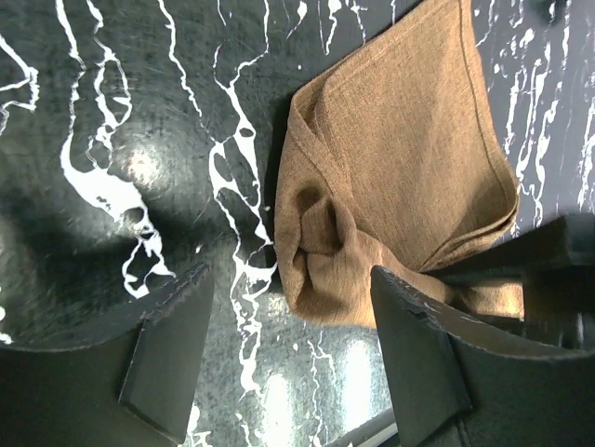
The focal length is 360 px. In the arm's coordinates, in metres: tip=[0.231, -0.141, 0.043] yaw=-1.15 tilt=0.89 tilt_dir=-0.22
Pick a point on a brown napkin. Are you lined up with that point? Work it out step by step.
Brown napkin: pixel (397, 181)
Spot straight below the gripper: (250, 254)
Error right in the picture ≈ 0.105 m
Error up in the picture ≈ 0.033 m
Picture right, in the arm's axes = (cos(yaw), sin(yaw)) = (cos(-1.15), sin(-1.15)) = (0.408, -0.913)
Picture up, in the arm's axes = (-sin(yaw), cos(yaw)) = (0.913, 0.408)
Move = error right × picture right + error up × picture up = 0.105 × (0.408, -0.913) + 0.033 × (0.913, 0.408) = (0.073, -0.082) m
Target = tip + move = (0.231, -0.141) + (0.073, -0.082) = (0.304, -0.223) m
Distance to move = √(0.073² + (-0.082)²) = 0.110 m
Lined up (within 0.02 m)? 0.110 ≥ 0.02, so no
